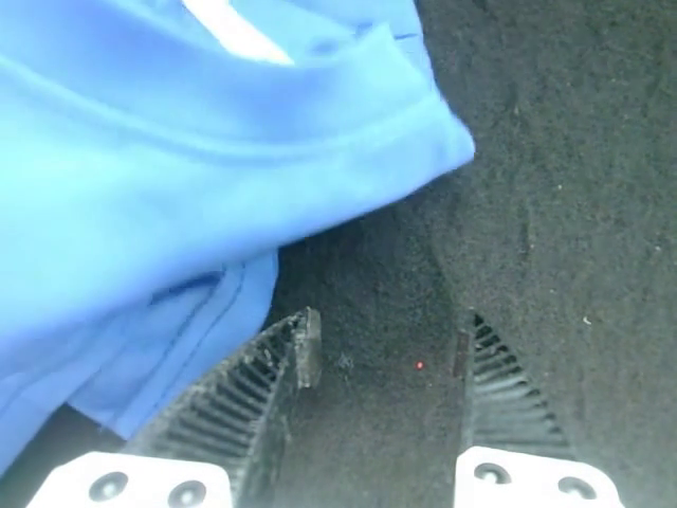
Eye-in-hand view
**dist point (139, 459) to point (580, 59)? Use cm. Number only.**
16.4

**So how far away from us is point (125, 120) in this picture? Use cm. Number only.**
11.7

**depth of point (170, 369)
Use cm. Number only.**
13.4

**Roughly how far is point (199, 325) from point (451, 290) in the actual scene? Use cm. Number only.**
7.6

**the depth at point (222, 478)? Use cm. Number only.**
7.6

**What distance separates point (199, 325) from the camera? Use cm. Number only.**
13.6

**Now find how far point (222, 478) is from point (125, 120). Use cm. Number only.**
8.7

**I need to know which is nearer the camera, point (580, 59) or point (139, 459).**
point (139, 459)

